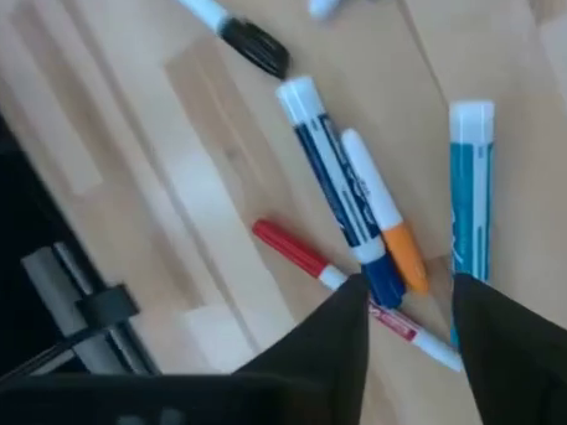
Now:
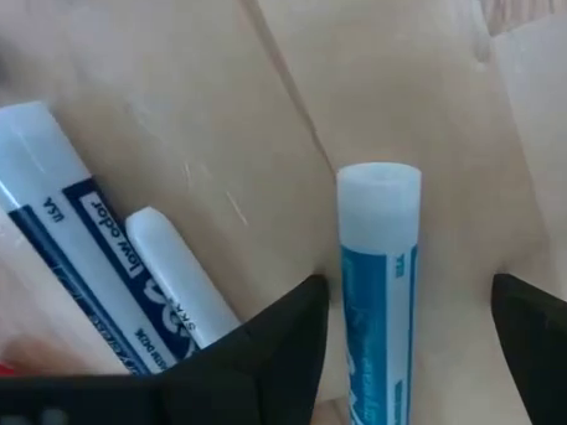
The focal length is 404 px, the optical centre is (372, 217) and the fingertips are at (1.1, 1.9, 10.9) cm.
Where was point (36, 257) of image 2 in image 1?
[301, 151]
